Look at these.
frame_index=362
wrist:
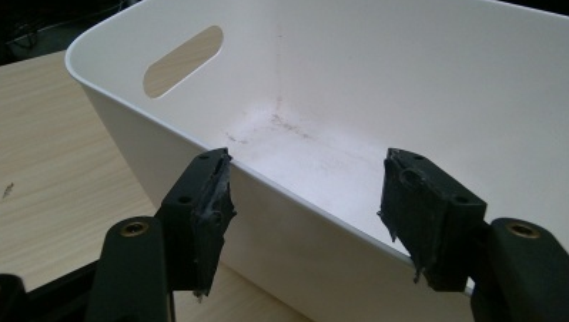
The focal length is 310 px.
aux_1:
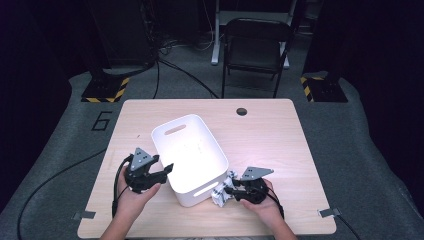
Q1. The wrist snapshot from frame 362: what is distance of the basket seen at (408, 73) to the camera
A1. About 0.246 m.

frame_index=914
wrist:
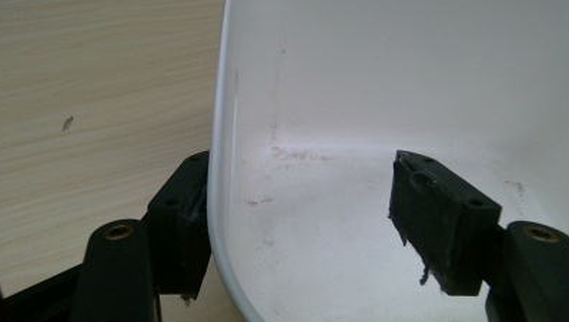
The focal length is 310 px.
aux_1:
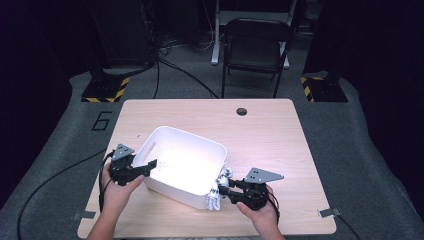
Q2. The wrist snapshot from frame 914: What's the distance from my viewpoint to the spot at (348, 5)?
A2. About 0.199 m.

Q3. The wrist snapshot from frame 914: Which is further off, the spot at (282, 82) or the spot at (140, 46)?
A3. The spot at (140, 46).

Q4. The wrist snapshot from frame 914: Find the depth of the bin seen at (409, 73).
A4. About 0.234 m.

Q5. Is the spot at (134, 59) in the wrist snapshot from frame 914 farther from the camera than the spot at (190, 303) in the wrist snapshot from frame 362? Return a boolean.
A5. True

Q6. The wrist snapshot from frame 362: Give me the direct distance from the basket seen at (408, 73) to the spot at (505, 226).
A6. About 0.206 m.

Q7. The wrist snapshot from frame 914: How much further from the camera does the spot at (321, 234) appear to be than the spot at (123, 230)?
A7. About 0.151 m.

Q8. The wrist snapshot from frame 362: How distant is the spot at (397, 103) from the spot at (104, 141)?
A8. About 0.282 m.

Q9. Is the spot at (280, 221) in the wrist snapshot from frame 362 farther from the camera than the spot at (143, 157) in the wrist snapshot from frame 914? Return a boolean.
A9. False

